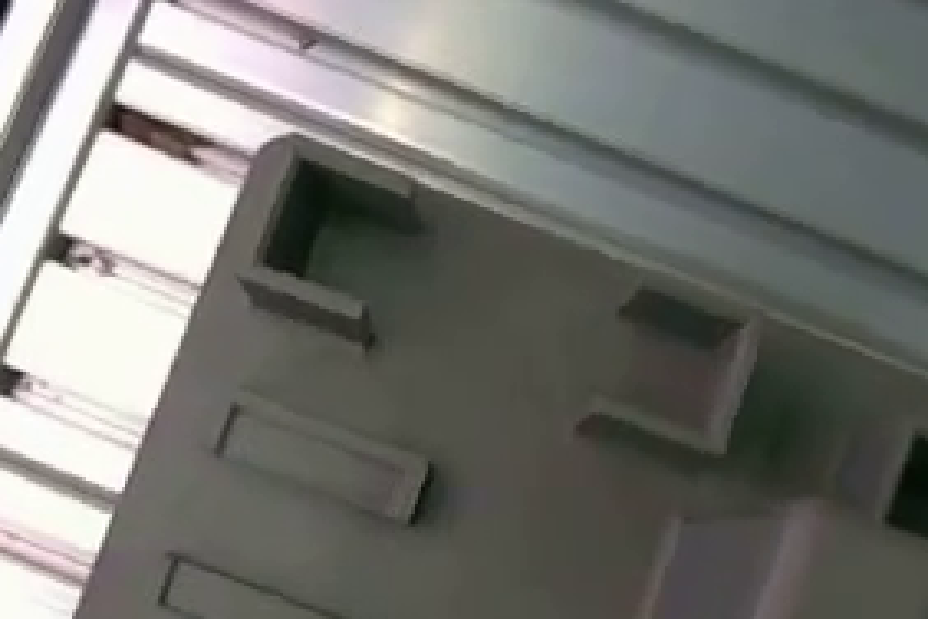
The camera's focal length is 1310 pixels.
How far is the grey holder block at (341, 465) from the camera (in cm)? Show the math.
Real size: about 5.5 cm
Edge pixels: (226, 422), (420, 495)
Size in pixels = sqrt((420 - 226)^2 + (495 - 422)^2) = 207 px
Distance = focal length * real size / size in pixels = 1310 * 5.5 / 207 = 34.8 cm
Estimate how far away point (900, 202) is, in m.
0.364
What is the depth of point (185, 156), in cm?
36.7
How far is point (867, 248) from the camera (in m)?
0.363
